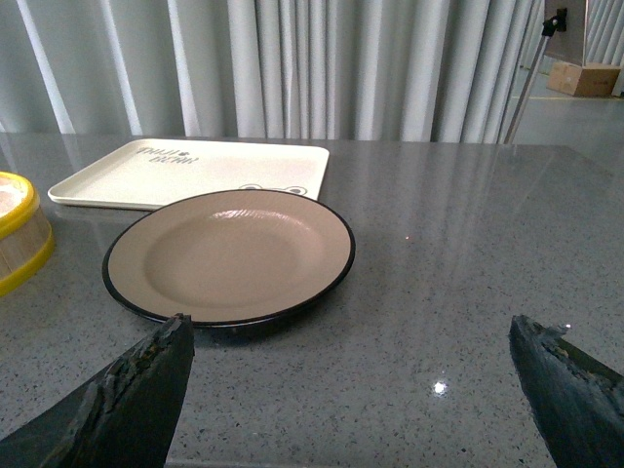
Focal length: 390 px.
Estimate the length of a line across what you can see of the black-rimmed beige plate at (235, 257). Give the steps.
Actual size ≈ 21.2 cm
Edge pixels: (103, 275), (354, 242)
Apparent size = √((354 − 103)² + (275 − 242)²) = 253 px
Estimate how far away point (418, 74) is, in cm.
73.2
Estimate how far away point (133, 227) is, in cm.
38.1
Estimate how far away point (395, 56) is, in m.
0.727
